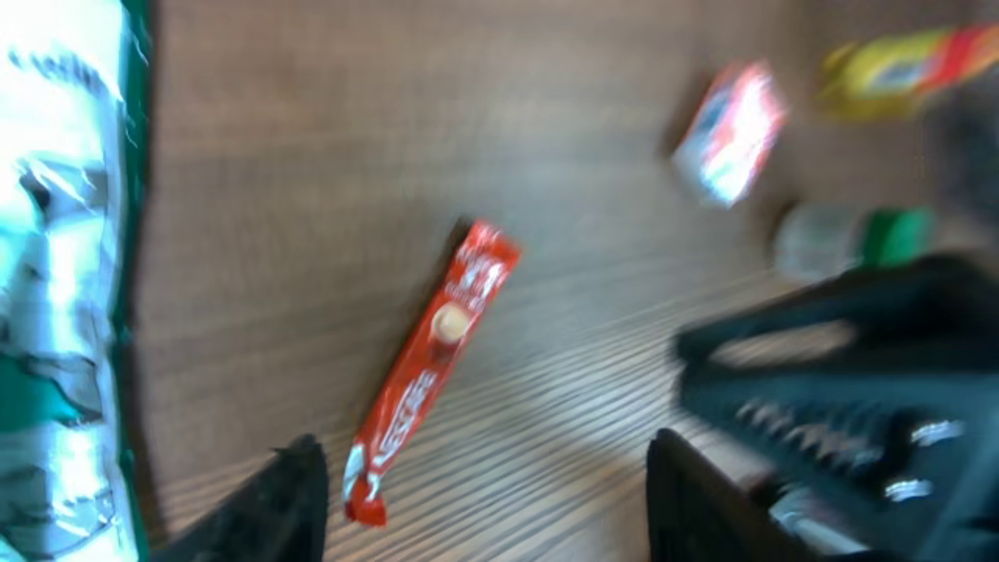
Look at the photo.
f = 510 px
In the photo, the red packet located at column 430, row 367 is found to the left of the gripper.
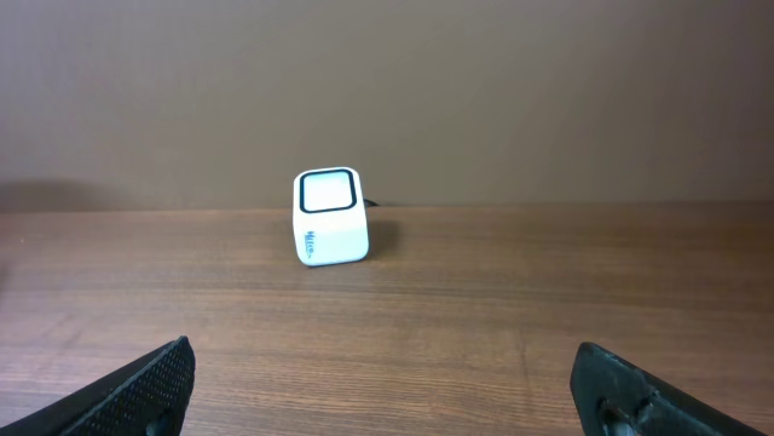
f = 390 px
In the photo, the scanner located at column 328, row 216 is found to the left of the gripper.
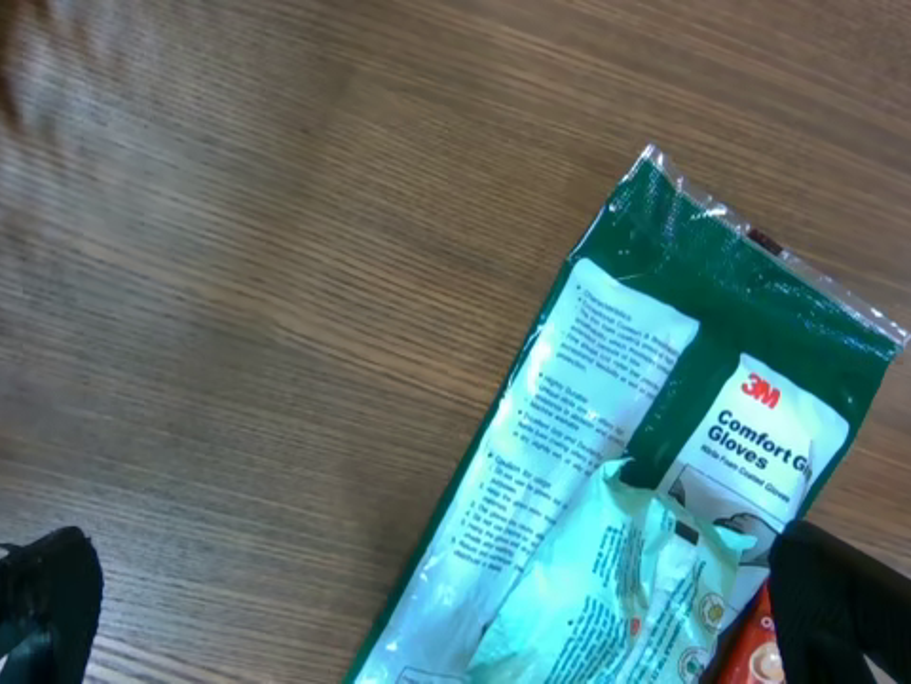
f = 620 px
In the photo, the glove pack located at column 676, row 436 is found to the right of the gripper.
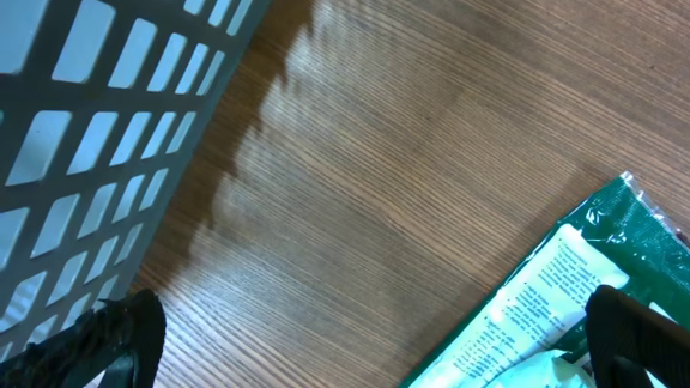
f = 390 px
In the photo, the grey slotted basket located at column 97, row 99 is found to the left of the gripper.
